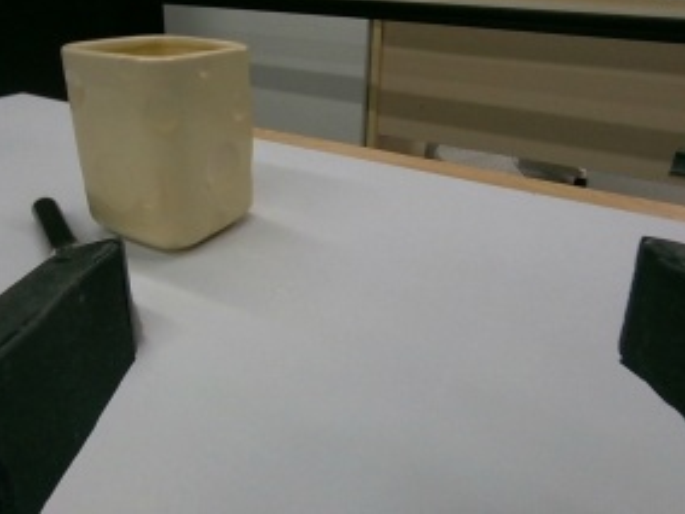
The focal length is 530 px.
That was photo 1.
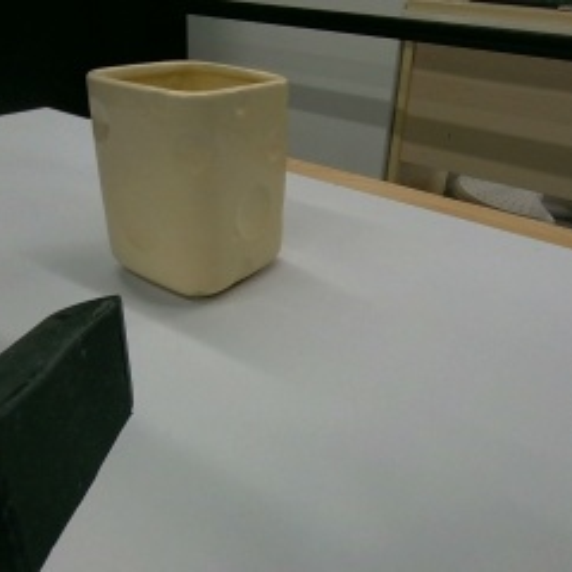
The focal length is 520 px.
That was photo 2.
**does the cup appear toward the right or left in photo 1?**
Left

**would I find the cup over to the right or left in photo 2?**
Left

